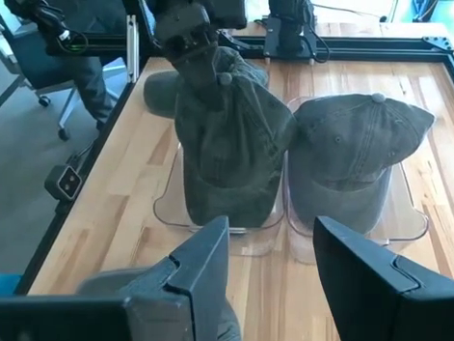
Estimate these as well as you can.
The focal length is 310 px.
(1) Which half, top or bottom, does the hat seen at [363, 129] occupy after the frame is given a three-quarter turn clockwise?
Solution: Top.
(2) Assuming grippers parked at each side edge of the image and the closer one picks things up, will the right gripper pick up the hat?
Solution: Yes.
